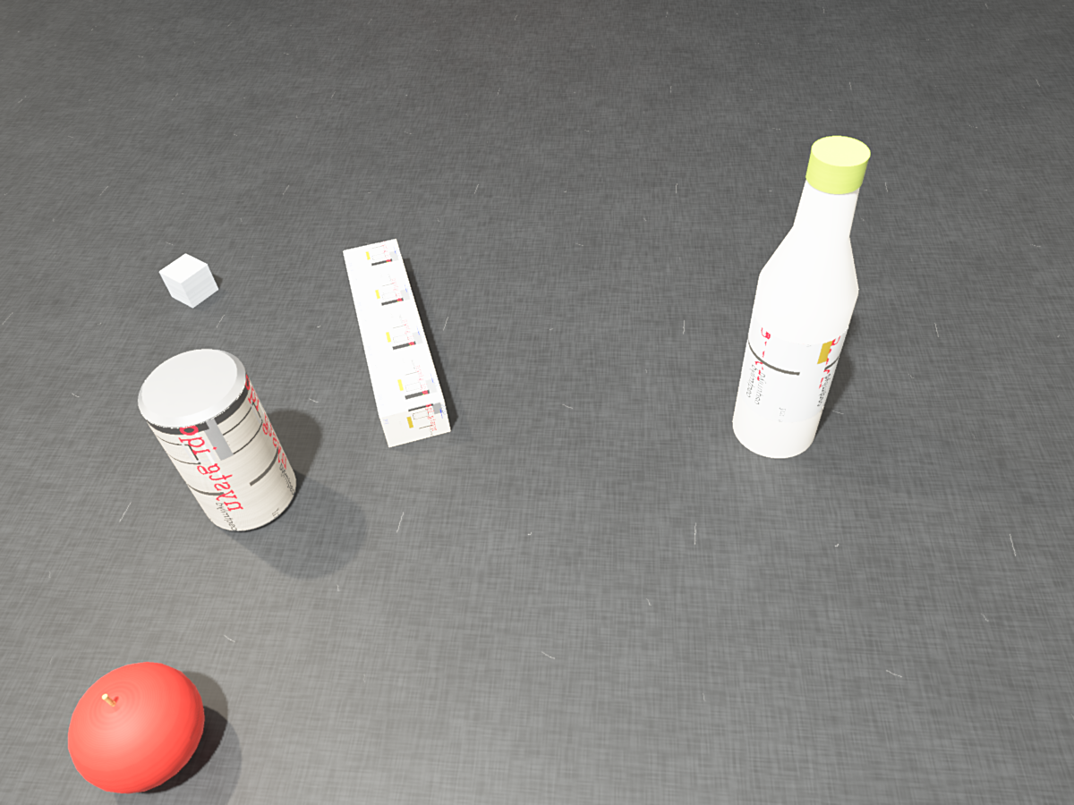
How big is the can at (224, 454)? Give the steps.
Real span ≈ 13.2 cm
Opposite edges: (175, 356), (260, 526)
Apparent span = √((260 − 175)² + (526 − 356)²) = 190 px
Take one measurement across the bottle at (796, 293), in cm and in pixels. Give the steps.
Real span ≈ 5.8 cm
Opposite edges: (758, 282), (852, 310)
Apparent span = √((852 − 758)² + (310 − 282)²) = 98 px
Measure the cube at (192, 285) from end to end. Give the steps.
Real span ≈ 4.2 cm
Opposite edges: (176, 260), (202, 300)
Apparent span = √((202 − 176)² + (300 − 260)²) = 48 px
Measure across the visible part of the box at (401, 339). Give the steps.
Real span ≈ 4.7 cm
Opposite edges: (365, 349), (423, 334)
Apparent span = √((423 − 365)² + (349 − 334)²) = 60 px
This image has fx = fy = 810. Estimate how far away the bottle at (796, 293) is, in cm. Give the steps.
Depth = focal length × real span / apparent span = 810 × 5.8 / 98 = 47.9 cm
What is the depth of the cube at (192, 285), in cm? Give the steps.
Depth = focal length × real span / apparent span = 810 × 4.2 / 48 = 70.9 cm
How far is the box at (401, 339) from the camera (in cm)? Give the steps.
Depth = focal length × real span / apparent span = 810 × 4.7 / 60 = 63.5 cm
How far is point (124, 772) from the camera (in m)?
0.424
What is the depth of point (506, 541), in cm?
55.8
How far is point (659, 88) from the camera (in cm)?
96.1
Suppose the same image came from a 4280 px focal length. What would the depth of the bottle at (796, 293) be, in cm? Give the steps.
Depth = focal length × real span / apparent span = 4280 × 5.8 / 98 = 253.3 cm
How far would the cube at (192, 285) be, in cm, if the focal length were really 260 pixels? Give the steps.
Depth = focal length × real span / apparent span = 260 × 4.2 / 48 = 22.8 cm
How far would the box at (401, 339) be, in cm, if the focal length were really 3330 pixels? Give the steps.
Depth = focal length × real span / apparent span = 3330 × 4.7 / 60 = 260.9 cm
